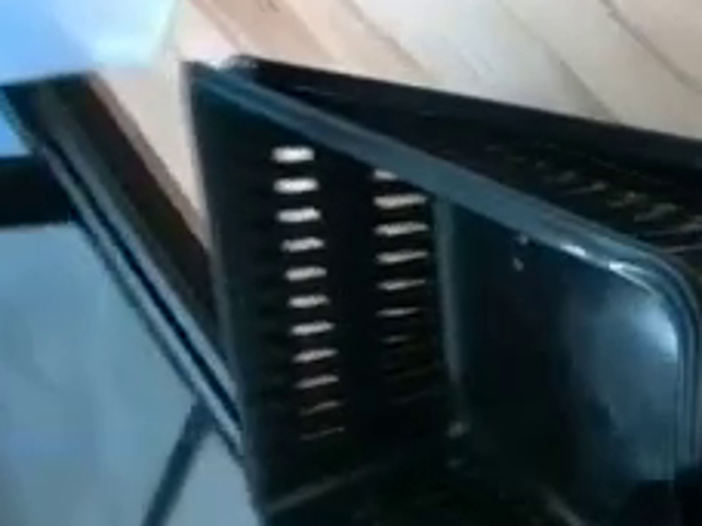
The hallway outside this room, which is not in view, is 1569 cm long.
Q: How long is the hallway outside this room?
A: The hallway is 1569 cm long.
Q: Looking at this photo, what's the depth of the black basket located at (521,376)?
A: 24.2 cm.
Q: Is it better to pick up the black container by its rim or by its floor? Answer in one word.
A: Rim
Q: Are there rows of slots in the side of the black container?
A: Yes, there are.
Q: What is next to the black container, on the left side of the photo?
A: A pale blue panel with dark edges
